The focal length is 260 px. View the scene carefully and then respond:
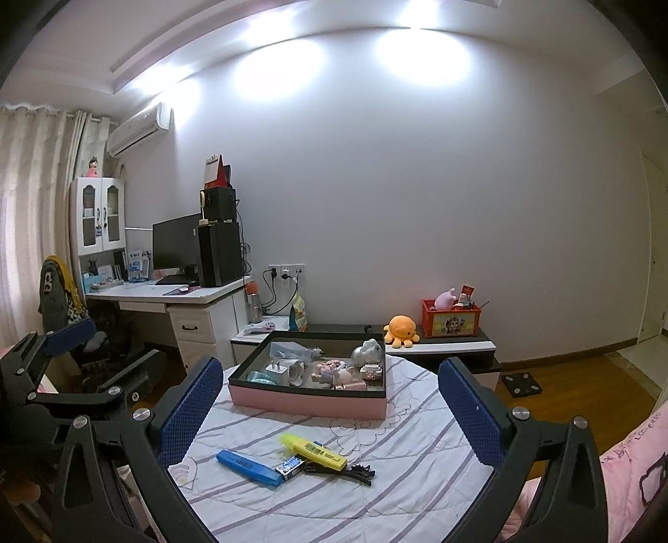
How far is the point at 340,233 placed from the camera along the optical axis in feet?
4.936

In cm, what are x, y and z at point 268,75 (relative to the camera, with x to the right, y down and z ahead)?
(-42.7, -149.8, 134.2)

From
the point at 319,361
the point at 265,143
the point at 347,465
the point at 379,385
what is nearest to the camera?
the point at 347,465

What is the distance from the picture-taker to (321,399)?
0.384m

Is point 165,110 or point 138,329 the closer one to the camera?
point 165,110

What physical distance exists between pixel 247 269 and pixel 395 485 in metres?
1.604

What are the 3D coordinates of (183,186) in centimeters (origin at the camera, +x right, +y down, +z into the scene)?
(-111.8, -76.2, 164.6)

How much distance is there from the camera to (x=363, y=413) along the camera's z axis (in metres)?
0.377

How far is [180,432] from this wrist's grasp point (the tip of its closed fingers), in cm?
8.2

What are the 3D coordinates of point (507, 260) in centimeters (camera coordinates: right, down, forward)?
(112.8, -16.3, 133.9)

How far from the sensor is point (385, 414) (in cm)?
37.2

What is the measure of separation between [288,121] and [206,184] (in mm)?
661

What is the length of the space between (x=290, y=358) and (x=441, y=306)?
1.084 metres

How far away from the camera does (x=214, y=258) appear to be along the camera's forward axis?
1.338m

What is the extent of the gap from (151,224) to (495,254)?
8.583 ft

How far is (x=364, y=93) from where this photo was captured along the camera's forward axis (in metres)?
1.277

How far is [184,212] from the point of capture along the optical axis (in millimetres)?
1688

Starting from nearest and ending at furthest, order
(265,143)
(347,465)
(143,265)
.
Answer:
(347,465) < (265,143) < (143,265)

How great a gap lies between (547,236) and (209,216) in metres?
2.157

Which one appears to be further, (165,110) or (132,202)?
(132,202)

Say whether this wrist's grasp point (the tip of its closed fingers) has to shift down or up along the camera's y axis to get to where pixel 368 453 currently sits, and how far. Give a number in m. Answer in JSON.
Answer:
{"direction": "down", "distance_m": 0.197}

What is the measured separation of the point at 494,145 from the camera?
119.1 cm

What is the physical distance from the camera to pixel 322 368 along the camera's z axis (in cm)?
47.0

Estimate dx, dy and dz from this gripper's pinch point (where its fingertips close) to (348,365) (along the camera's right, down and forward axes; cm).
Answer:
(4.2, 13.8, 41.7)

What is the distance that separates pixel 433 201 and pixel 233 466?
151.5 cm

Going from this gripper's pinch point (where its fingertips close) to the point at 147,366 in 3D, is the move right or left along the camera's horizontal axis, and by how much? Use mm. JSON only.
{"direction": "left", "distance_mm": 102}

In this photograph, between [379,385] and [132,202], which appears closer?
[379,385]
